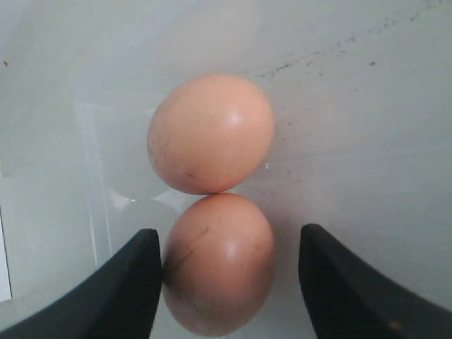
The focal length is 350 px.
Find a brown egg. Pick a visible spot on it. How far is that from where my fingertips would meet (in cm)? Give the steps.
Where the fingertips would meet: pixel (229, 253), depth ≈ 12.0 cm
Brown egg: pixel (219, 266), depth ≈ 10.6 cm
Forward = object depth - fingertip depth = 10.6 - 12.0 = -1.4 cm
Right of the fingertips ≈ -0.3 cm
Down from the fingertips ≈ 0.0 cm
Straight-line distance = √(forward² + right² + down²) = √((-1.4)² + (-0.3)² + 0.0²) = 1.4 cm
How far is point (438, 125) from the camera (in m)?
0.099
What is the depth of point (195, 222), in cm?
11.5
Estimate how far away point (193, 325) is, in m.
0.113
